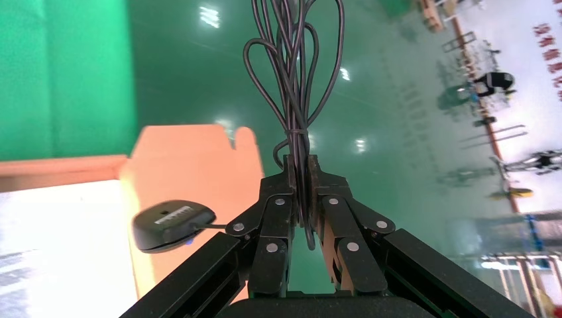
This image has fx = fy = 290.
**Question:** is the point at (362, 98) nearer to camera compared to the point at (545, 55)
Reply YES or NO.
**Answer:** YES

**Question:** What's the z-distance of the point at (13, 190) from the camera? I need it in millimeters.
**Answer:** 348 mm

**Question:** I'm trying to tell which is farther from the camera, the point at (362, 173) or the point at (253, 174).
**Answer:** The point at (362, 173)

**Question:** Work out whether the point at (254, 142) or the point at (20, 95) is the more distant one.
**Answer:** The point at (254, 142)

